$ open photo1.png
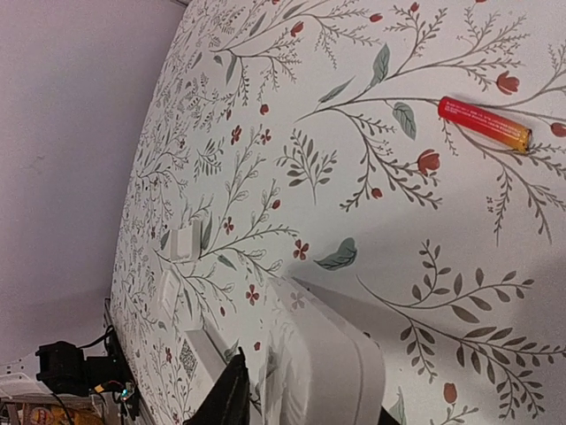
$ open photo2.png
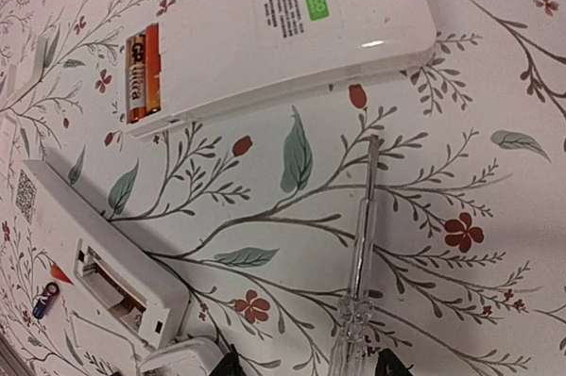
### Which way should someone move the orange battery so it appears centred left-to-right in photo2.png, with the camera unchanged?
right

